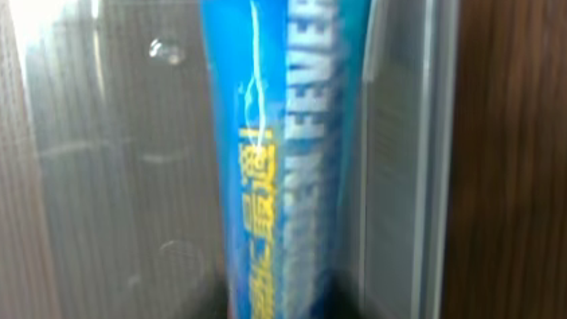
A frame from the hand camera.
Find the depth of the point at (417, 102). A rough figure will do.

17 cm

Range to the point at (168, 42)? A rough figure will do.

16 cm

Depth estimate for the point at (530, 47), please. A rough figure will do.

17 cm

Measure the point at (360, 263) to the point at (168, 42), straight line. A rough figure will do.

12 cm

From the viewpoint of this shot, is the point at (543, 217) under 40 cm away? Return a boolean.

true

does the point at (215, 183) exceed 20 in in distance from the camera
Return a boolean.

false

